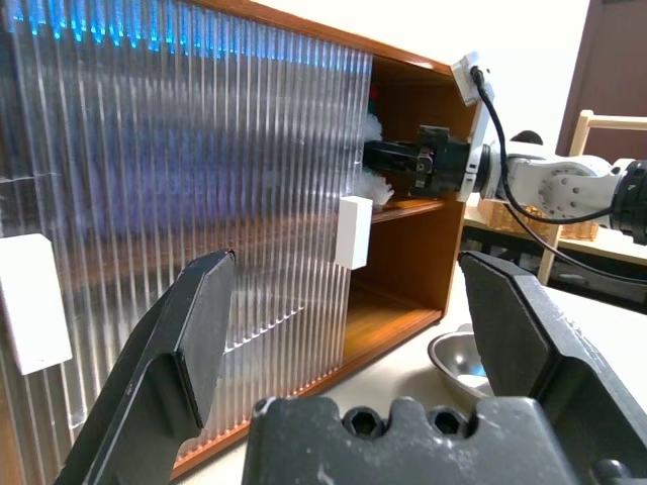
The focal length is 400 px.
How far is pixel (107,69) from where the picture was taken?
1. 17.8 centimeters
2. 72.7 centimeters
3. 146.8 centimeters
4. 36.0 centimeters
1. 17.8 centimeters
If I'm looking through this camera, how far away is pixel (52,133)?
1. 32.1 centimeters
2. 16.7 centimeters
2. 16.7 centimeters
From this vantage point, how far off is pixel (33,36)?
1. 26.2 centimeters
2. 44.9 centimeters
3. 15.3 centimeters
3. 15.3 centimeters
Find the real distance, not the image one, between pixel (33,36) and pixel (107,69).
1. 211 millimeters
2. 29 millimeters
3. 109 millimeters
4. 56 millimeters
2. 29 millimeters
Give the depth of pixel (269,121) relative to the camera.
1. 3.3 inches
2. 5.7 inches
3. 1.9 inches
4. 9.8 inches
4. 9.8 inches
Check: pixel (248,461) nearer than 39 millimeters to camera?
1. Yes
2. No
2. No
